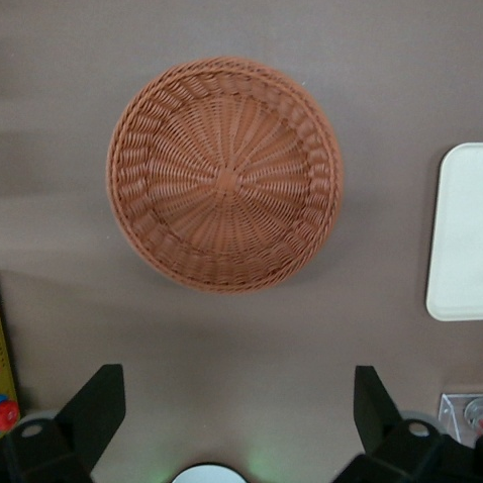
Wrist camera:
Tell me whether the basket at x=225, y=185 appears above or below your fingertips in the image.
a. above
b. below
a. above
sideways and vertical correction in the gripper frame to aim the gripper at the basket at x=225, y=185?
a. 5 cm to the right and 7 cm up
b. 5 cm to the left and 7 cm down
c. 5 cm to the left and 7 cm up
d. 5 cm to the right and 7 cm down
c. 5 cm to the left and 7 cm up
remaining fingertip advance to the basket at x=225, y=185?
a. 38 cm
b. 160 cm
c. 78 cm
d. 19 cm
a. 38 cm
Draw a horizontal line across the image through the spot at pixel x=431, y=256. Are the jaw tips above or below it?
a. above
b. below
b. below
